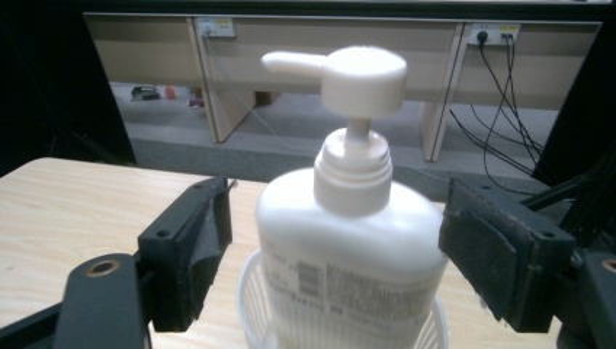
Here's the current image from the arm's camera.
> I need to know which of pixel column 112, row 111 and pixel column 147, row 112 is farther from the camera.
Pixel column 147, row 112.
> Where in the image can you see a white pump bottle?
column 356, row 255
